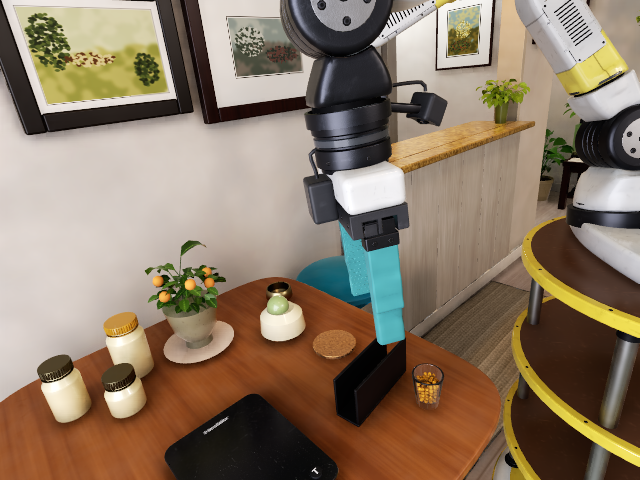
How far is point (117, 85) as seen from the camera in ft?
2.740

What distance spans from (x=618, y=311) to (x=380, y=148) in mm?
519

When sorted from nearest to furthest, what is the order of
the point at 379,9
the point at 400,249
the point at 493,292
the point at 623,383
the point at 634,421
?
the point at 379,9, the point at 623,383, the point at 634,421, the point at 400,249, the point at 493,292

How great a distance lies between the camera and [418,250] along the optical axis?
71.06 inches

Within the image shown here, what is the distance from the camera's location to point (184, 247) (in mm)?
782

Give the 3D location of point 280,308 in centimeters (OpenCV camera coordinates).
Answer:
(-8.3, 14.3, 82.2)

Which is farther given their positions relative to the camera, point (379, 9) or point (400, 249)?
point (400, 249)

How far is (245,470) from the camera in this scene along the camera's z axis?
0.545 meters

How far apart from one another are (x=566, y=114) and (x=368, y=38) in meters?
4.162

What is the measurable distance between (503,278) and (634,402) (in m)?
1.842

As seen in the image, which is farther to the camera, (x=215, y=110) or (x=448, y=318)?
(x=448, y=318)

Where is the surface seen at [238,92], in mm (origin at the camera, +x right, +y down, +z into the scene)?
(-213, -385, 1025)

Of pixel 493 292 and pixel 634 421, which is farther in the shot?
pixel 493 292

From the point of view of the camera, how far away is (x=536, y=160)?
2.561 m

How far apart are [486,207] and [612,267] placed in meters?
1.548

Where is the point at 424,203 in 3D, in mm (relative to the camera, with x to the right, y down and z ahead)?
(466, -163, 1750)

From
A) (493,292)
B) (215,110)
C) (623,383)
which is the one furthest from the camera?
(493,292)

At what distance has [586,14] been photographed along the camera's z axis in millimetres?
697

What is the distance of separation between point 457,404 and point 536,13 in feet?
2.305

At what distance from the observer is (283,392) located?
70.0 centimetres

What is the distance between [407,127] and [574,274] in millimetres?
4533

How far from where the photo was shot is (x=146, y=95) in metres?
0.878

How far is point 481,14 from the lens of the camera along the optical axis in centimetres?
386.0
